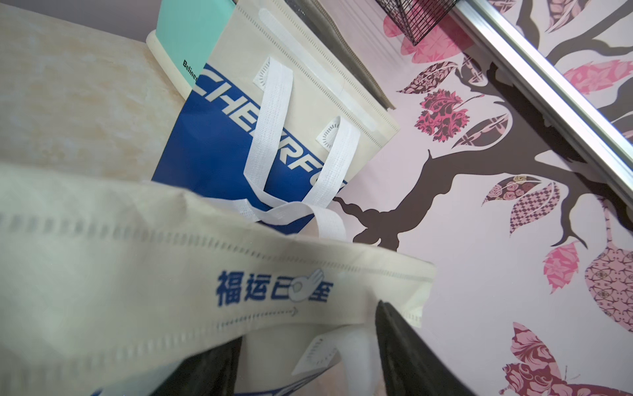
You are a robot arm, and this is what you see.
measured distance point (453, 317) to point (372, 183) (cm) = 30.2
real distance point (393, 36) to point (389, 337) (cm) = 49.4
3D dist point (339, 143) to point (501, 134) (cm) = 31.9
point (501, 134) depth (cm) = 36.0
point (453, 317) depth estimate (cm) = 45.0
nearest to cam (point (389, 337)|point (119, 125)) = point (389, 337)
range to point (393, 36) (cm) = 42.7
more distant of point (339, 143) / point (372, 183) = point (372, 183)
